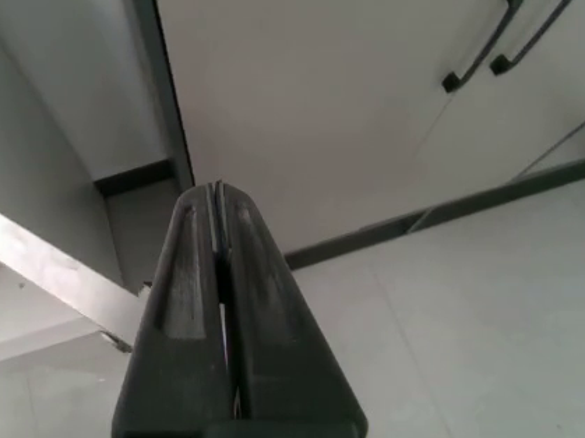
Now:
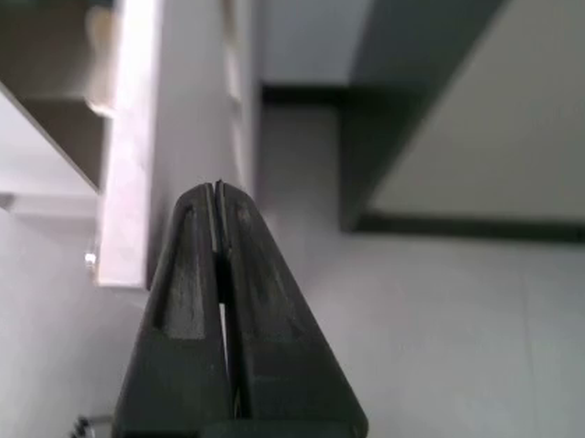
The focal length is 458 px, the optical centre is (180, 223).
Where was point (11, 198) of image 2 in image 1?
out of view
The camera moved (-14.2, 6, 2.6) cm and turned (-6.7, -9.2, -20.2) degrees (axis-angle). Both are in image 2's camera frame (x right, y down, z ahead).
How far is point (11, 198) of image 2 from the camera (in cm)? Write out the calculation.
Match in image 1: out of view, so can't triangulate
Depth by eye ≈ 101.8 cm
